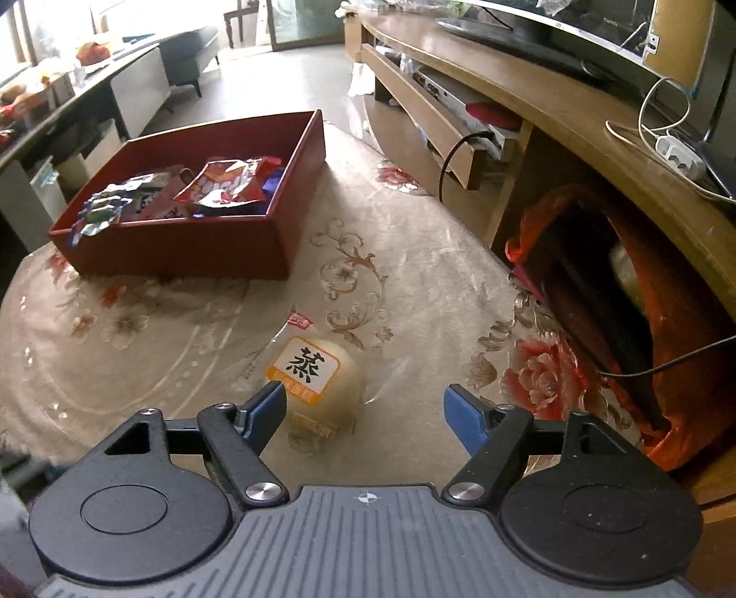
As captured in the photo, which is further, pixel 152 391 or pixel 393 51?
pixel 393 51

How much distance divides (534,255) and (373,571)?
1.316 ft

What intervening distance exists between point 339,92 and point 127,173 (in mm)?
1178

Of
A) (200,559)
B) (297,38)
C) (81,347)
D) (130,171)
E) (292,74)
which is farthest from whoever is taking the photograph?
(297,38)

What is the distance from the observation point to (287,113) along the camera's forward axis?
31.4 centimetres

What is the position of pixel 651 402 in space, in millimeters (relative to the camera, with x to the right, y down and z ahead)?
(259, 85, 225)

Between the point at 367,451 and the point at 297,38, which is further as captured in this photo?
the point at 297,38

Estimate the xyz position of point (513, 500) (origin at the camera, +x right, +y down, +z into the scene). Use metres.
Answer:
(0.026, 0.034, 0.051)

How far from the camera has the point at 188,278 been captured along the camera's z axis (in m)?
0.277

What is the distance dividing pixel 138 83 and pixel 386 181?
1.237 metres

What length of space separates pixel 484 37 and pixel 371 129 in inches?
14.24

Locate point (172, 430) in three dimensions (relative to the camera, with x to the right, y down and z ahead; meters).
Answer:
(-0.054, 0.033, 0.079)

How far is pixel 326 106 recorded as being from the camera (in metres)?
1.143

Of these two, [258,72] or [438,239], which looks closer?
[438,239]

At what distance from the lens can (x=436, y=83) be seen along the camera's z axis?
17.47 inches

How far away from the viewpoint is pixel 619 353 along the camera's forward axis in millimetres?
289

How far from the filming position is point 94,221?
0.229m

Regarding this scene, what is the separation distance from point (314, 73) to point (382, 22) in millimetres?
1075

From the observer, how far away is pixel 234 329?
24.7 centimetres

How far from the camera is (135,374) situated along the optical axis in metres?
0.225

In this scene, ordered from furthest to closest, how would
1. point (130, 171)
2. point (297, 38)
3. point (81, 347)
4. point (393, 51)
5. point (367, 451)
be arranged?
1. point (297, 38)
2. point (393, 51)
3. point (130, 171)
4. point (81, 347)
5. point (367, 451)

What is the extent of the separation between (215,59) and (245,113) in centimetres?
133.4

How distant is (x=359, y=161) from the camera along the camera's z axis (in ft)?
1.191
